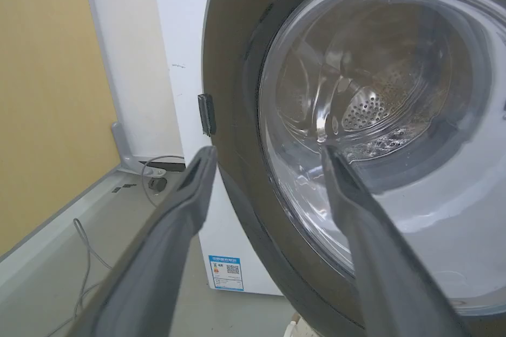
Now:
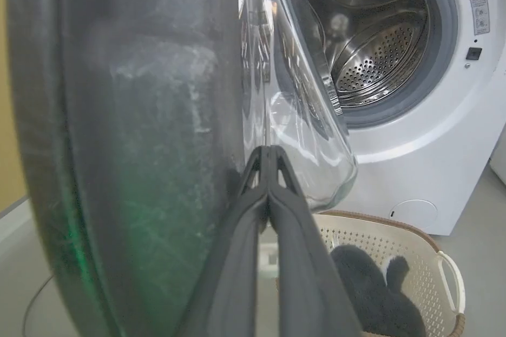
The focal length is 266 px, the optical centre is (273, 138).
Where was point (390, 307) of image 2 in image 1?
out of view
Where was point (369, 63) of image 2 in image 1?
[376, 99]
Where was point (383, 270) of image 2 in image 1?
out of view
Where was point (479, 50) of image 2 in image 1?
out of view
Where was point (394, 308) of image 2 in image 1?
out of view
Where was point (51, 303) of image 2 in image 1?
out of view
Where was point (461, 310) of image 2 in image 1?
out of view
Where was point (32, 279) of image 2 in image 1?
out of view
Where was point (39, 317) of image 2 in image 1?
out of view
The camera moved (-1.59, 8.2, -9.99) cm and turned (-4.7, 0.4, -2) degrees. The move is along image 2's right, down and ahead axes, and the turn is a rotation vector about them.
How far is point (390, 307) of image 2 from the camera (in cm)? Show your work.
Same point in image 1: out of view, so can't triangulate
Estimated depth ≈ 44.3 cm
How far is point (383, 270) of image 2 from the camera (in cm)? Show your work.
Same point in image 1: out of view, so can't triangulate
Estimated depth ≈ 50.8 cm
